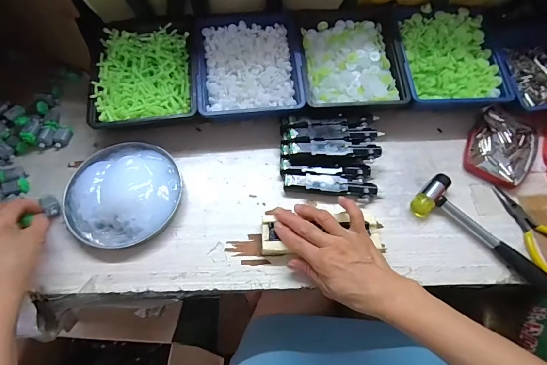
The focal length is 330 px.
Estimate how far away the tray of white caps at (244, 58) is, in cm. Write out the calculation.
Endpoints: (197, 63), (303, 63)
Physical size ≈ 15.1 cm
Size in pixels = 303 − 197 = 106 px
Distance = focal length × physical size / size in pixels = 330 × 15.1 / 106 = 47.0 cm
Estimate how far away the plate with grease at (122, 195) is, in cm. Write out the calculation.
Endpoints: (63, 195), (182, 195)
Physical size ≈ 15.4 cm
Size in pixels = 182 − 63 = 119 px
Distance = focal length × physical size / size in pixels = 330 × 15.4 / 119 = 42.7 cm
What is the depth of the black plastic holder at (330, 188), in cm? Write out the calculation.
Endpoints: (283, 180), (378, 189)
Physical size ≈ 12.6 cm
Size in pixels = √((378 − 283)² + (189 − 180)²) = 95 px
Distance = focal length × physical size / size in pixels = 330 × 12.6 / 95 = 43.8 cm
